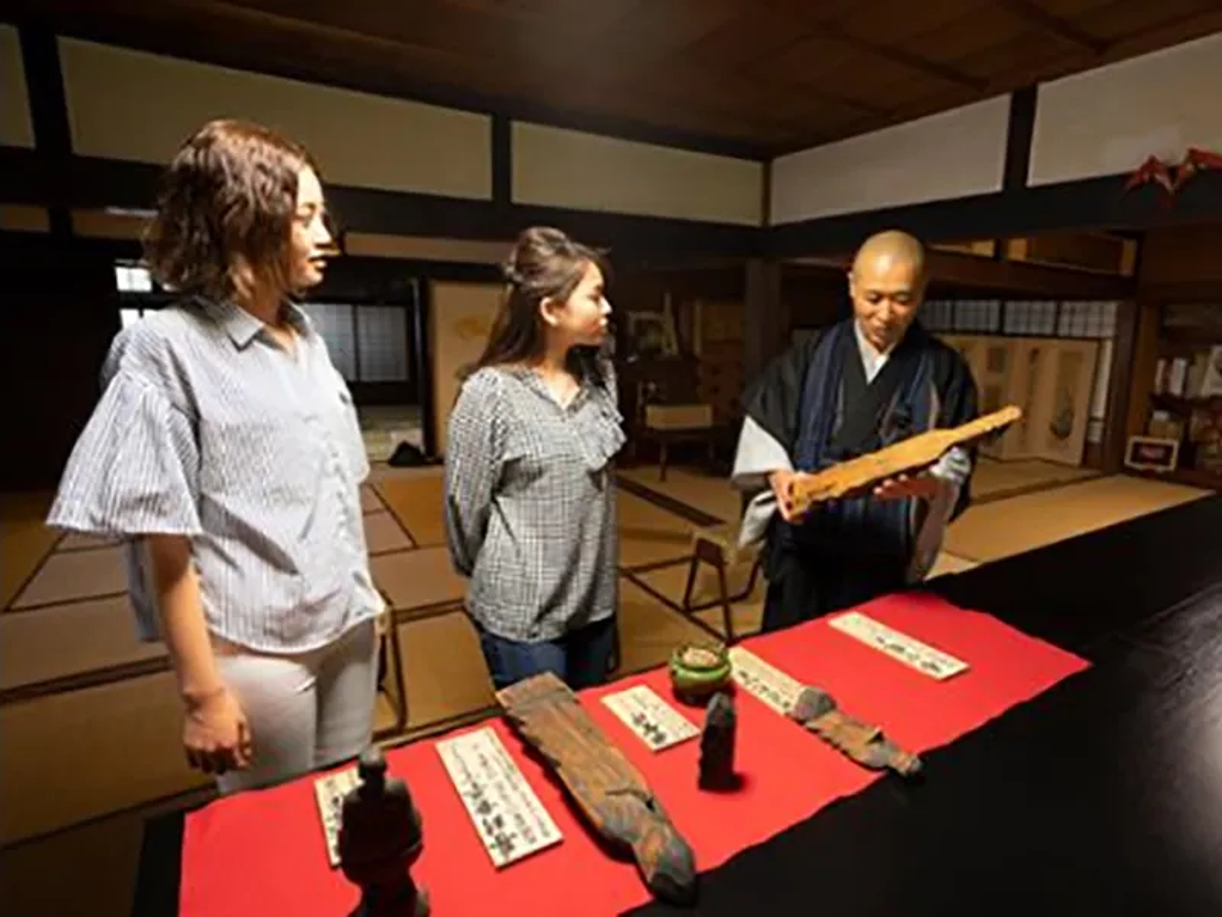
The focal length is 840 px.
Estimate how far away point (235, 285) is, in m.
1.113
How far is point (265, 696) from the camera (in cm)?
113.8
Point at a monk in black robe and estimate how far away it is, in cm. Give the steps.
Pixel: (842, 425)
Edge pixels: (808, 618), (906, 236)
Span in the image = √((906 − 808)² + (618 − 236)²) = 394 px
True span ≈ 79.7 cm
Depth = focal length × true span ÷ span in the image = 840 × 79.7 ÷ 394 = 169.9 cm
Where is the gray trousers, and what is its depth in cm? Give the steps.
Pixel: (303, 706)
Edge pixels: (217, 777), (376, 650)
Span in the image = √((376 − 217)² + (777 − 650)²) = 203 px
True span ≈ 28.7 cm
Depth = focal length × true span ÷ span in the image = 840 × 28.7 ÷ 203 = 118.8 cm
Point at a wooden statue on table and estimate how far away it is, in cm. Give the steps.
Pixel: (601, 783)
Edge pixels: (518, 682), (692, 899)
Span in the image = √((692 − 518)² + (899 − 682)²) = 278 px
True span ≈ 32.4 cm
Depth = focal length × true span ÷ span in the image = 840 × 32.4 ÷ 278 = 97.9 cm
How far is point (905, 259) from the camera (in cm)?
153.6
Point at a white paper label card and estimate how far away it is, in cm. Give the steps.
Pixel: (898, 645)
Edge pixels: (833, 618), (964, 671)
Span in the image = √((964 − 833)² + (671 − 618)²) = 141 px
True span ≈ 23.3 cm
Depth = focal length × true span ÷ span in the image = 840 × 23.3 ÷ 141 = 138.8 cm
